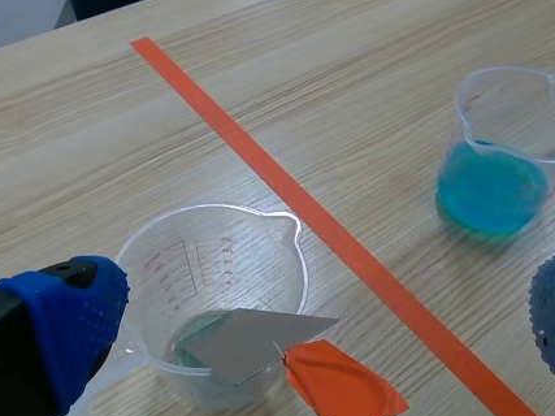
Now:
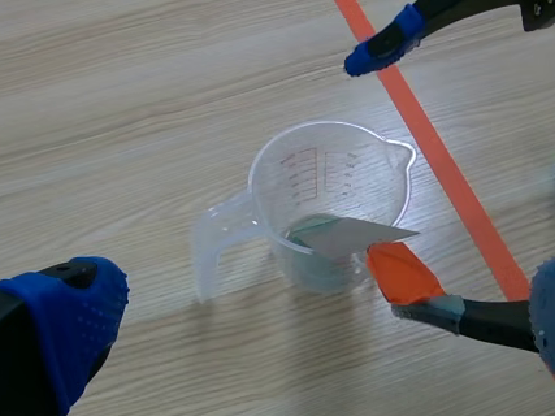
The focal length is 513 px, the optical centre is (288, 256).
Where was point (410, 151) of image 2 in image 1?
[292, 220]
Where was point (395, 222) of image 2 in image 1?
[301, 307]
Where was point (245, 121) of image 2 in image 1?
[91, 225]
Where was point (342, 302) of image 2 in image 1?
[258, 410]
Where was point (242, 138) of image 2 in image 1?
[92, 245]
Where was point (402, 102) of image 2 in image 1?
[263, 169]
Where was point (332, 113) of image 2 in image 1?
[191, 196]
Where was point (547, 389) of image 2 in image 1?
out of view
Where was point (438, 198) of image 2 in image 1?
[330, 261]
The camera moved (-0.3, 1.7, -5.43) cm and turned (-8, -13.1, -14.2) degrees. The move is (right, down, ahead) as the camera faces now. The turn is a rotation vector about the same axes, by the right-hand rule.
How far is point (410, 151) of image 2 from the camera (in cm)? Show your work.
Match in image 1: (292, 220)
Lens distortion: small
With the camera's turn undone = (292, 220) rotated by (8, 13.1, 14.2) degrees = (430, 162)
Disparity in x = 430 - 410 = 20 px
Pixels from centre = 430 - 288 = 142 px
Depth = (focal length * move right - pixels from centre * move ahead) / disparity = (513 * (-0.3) - 142 * (-5.43)) / 20 = (-153.9 - (-771.06)) / 20 = 617.16 / 20 = 30.9 cm
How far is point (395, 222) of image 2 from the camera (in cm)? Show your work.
Match in image 1: (301, 307)
Lens distortion: small
With the camera's turn undone = (301, 307) rotated by (8, 13.1, 14.2) degrees = (415, 253)
Disparity in y = 253 - 222 = 31 px
Pixels from centre = 253 - 256 = -3 px
Depth = (focal length * move down - pixels from centre * move ahead) / disparity = (513 * 1.7 - (-3) * (-5.43)) / 31 = (872.1 - 16.29) / 31 = 855.81 / 31 = 27.6 cm
